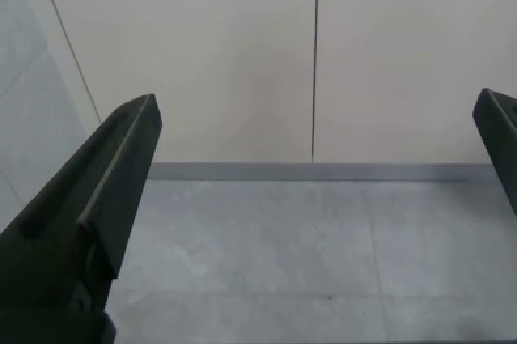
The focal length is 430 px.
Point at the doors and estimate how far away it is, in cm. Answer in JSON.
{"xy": [198, 16], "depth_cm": 66.9}
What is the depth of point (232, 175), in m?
1.032
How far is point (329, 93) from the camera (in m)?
0.772
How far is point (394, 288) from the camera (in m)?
0.824
